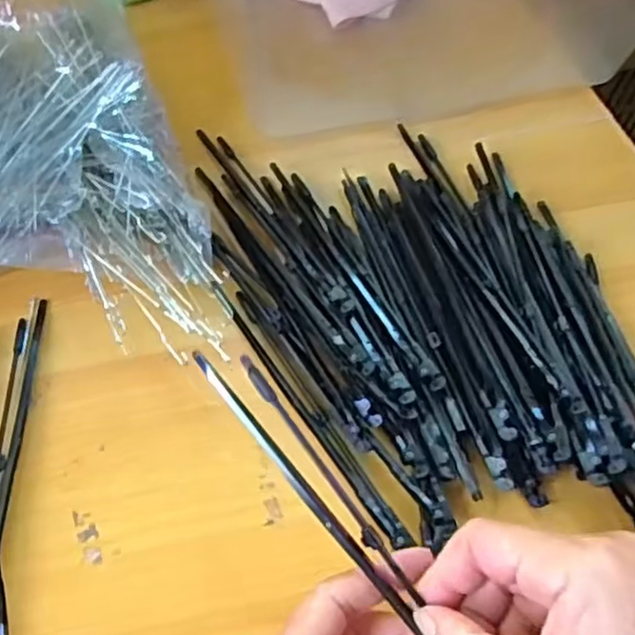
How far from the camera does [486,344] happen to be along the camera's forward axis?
14.88 inches

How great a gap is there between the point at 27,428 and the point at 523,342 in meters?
0.265

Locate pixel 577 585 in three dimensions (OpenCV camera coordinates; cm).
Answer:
(8.3, 8.9, 23.1)

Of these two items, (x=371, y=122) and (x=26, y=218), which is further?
(x=371, y=122)

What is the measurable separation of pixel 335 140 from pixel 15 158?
0.212 metres

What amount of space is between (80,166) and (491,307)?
0.246 metres

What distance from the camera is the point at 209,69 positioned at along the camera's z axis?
51.0cm

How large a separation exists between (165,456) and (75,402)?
59 millimetres

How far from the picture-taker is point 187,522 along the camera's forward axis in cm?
31.7

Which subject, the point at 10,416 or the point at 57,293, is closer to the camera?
the point at 10,416

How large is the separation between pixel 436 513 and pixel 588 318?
0.147m

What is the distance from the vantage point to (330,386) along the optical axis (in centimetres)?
35.5

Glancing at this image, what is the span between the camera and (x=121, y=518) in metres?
0.313

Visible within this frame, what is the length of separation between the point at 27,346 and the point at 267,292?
14.0 cm

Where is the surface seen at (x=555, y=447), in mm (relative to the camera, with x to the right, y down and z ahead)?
(111, 65, 345)

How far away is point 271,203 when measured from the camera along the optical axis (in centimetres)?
43.2

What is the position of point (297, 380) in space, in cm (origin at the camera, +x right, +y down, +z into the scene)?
(-1.3, 3.5, 36.2)

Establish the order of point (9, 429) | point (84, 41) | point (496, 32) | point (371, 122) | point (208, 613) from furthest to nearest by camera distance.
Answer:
point (496, 32) → point (371, 122) → point (84, 41) → point (9, 429) → point (208, 613)

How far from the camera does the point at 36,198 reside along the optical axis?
14.47 inches

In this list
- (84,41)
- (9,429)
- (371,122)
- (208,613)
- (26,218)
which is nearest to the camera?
(208,613)

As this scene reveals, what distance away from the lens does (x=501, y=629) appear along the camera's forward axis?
10.51 inches

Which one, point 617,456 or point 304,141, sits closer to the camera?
point 617,456

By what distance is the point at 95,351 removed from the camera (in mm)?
363
